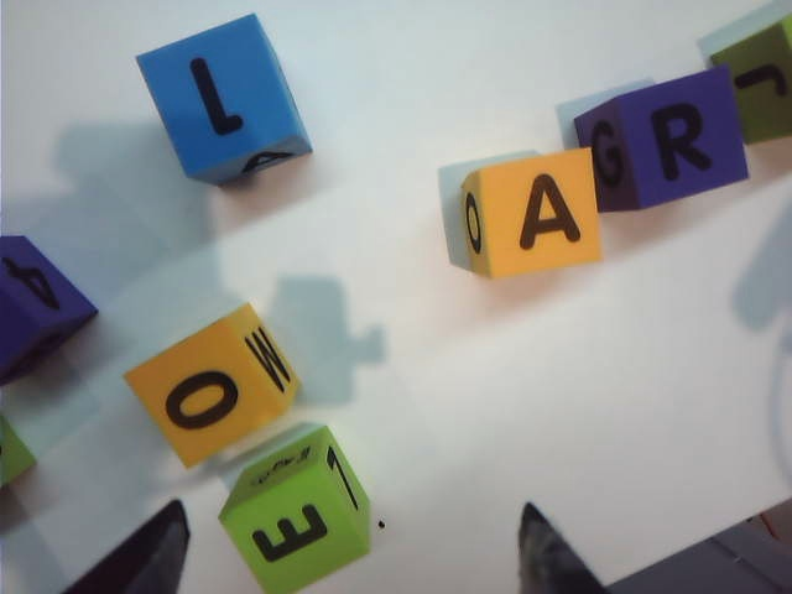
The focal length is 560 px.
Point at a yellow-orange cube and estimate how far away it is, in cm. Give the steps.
Location: (224, 380)
Endpoints: (156, 421), (279, 349)
Span in pixels = √((279 - 156)² + (421 - 349)²) = 143 px
Actual span ≈ 6.4 cm
Distance = focal length · actual span / span in pixels = 560 · 6.4 / 143 = 25.1 cm
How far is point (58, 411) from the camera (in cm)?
28.9
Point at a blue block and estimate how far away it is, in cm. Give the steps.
Location: (218, 87)
Endpoints: (166, 126), (285, 79)
Span in pixels = √((285 - 166)² + (126 - 79)²) = 128 px
Actual span ≈ 5.1 cm
Distance = focal length · actual span / span in pixels = 560 · 5.1 / 128 = 22.3 cm
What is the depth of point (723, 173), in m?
0.245
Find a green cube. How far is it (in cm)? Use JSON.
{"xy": [17, 458], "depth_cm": 28.2}
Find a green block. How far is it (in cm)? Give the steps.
Location: (295, 510)
Endpoints: (237, 546), (358, 480)
Span in pixels = √((358 - 237)² + (546 - 480)²) = 138 px
Actual span ≈ 6.6 cm
Distance = focal length · actual span / span in pixels = 560 · 6.6 / 138 = 26.8 cm
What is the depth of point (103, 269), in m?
0.281
